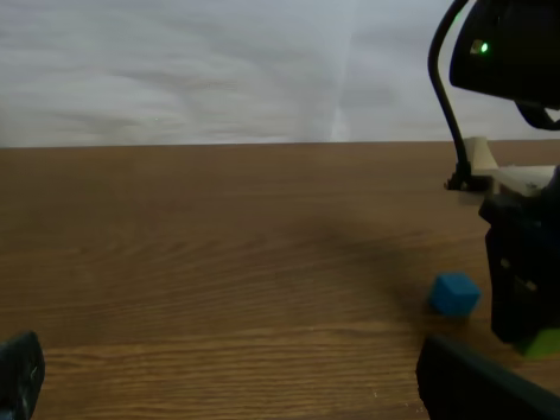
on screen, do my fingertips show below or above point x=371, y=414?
Above
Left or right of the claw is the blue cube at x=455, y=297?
Right
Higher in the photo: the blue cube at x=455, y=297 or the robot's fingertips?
The blue cube at x=455, y=297
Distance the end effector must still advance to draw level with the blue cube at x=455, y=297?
19.2 centimetres
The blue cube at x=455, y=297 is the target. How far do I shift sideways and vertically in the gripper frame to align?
Right 17.4 centimetres, down 12.8 centimetres
